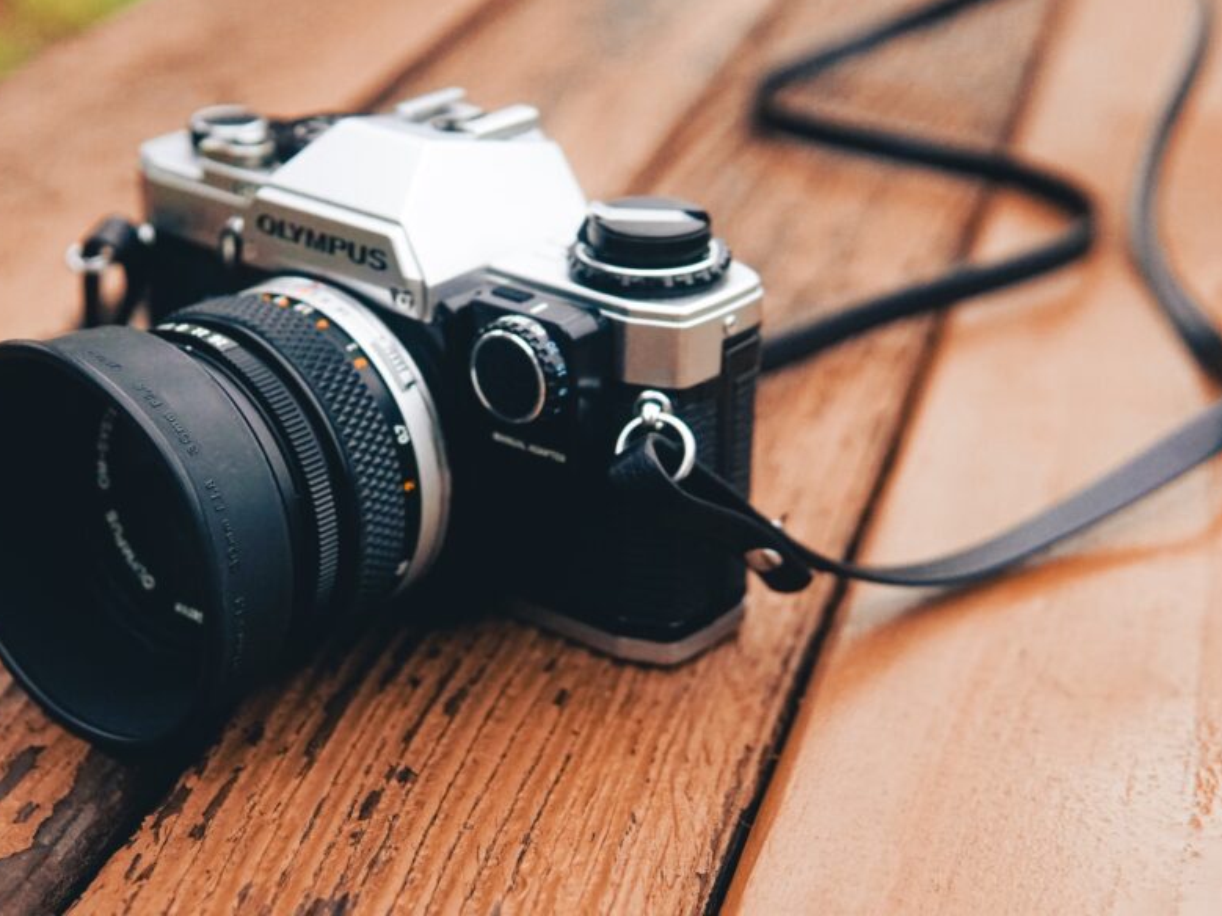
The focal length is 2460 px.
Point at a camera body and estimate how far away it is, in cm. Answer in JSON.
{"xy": [490, 339], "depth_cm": 40.7}
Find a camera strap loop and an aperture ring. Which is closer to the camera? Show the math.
Camera strap loop: at (963, 283), depth ≈ 55.0 cm
Aperture ring: at (347, 424), depth ≈ 40.3 cm
Compare the depths: 40.3 < 55.0
Closer: aperture ring
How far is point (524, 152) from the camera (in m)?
0.44
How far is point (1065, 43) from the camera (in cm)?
72.6
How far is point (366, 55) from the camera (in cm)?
65.2
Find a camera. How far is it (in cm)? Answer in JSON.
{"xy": [350, 410], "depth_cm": 40.5}
